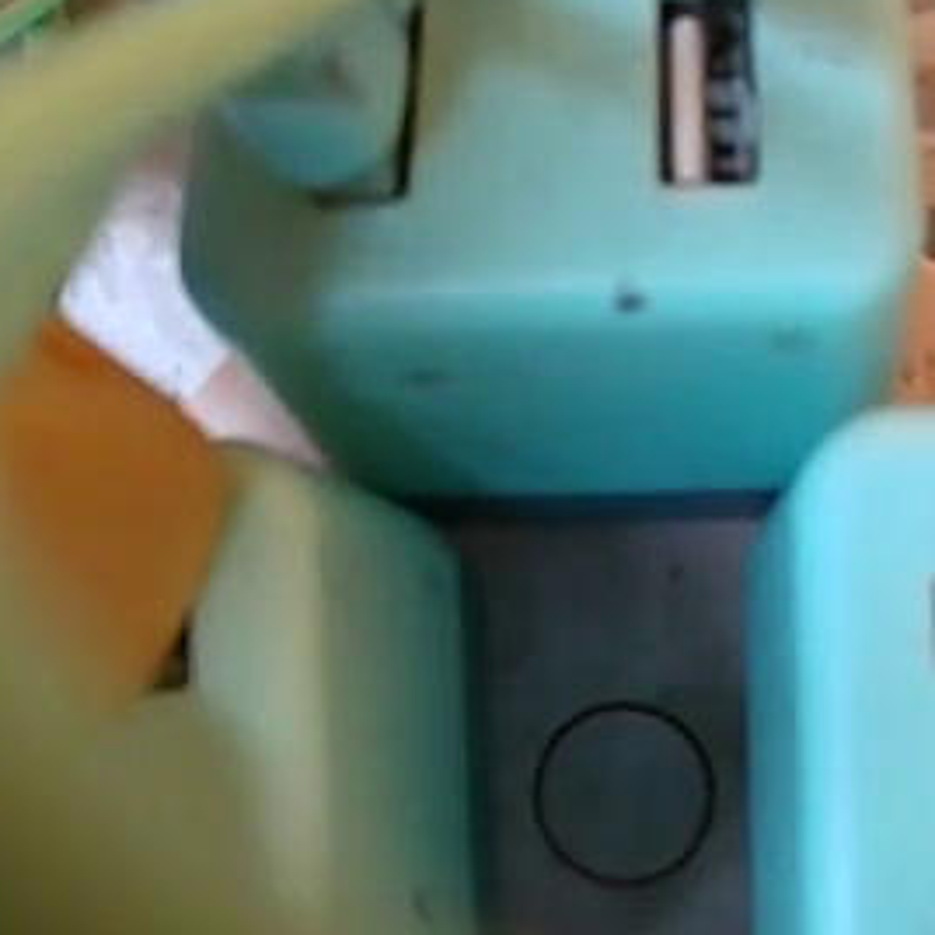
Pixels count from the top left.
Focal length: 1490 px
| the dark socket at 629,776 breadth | 0.013 meters. |
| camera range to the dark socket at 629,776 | 0.107 meters. |
